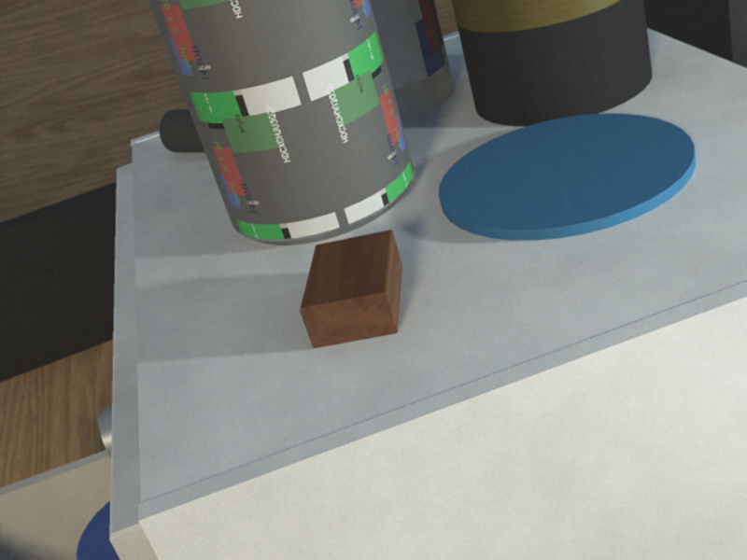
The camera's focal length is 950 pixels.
The coaster at <567, 176> closer than the block at <353, 289>?
no
Give me the depth of the spot at <681, 378>.
0.255 metres
Now find how far the coaster at <567, 176> is from the block at <353, 289>.
0.097 metres
